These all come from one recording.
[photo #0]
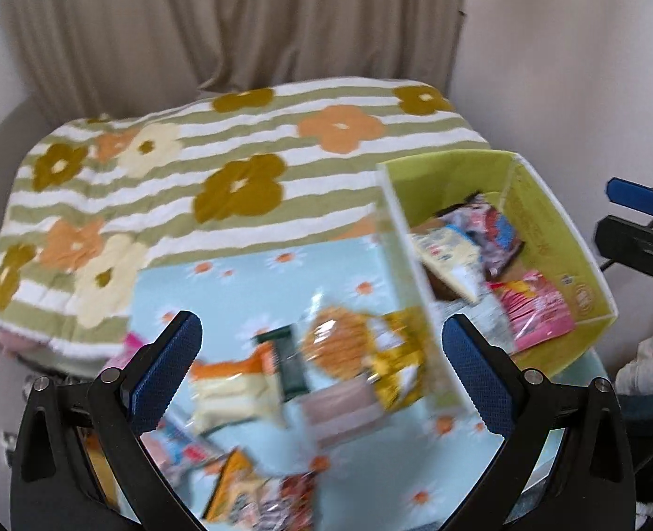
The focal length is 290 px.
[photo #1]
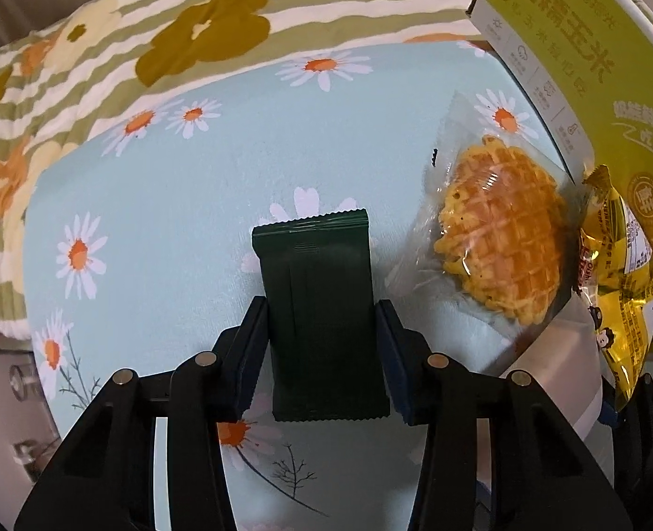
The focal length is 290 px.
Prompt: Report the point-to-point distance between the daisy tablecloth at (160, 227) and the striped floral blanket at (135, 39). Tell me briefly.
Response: Looks like 0.591m.

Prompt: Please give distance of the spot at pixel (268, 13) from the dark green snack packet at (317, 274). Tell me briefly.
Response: I get 0.539m.

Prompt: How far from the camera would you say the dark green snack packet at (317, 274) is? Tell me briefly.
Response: 0.113m from the camera.

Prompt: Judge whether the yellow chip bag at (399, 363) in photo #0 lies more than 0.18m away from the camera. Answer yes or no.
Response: yes

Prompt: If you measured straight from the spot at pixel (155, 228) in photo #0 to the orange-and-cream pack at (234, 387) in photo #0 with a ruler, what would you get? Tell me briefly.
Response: 0.587m

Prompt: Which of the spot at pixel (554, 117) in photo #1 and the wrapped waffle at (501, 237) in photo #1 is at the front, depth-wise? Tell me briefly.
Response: The wrapped waffle at (501, 237) in photo #1 is closest.

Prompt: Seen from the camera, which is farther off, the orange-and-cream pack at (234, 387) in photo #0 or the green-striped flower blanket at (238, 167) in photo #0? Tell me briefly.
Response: The more distant is the green-striped flower blanket.

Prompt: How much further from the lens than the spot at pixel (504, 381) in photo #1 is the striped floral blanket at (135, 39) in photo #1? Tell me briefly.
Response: by 0.290m

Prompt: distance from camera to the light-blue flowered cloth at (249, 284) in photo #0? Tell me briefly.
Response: Close to 0.409m.

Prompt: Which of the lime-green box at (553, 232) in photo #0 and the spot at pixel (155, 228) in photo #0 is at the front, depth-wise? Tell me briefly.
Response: The lime-green box at (553, 232) in photo #0 is closest.

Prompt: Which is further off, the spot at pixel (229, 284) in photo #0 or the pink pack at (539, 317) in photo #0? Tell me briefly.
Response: The spot at pixel (229, 284) in photo #0 is the farther one.

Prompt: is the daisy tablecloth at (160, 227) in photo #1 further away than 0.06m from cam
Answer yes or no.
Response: yes

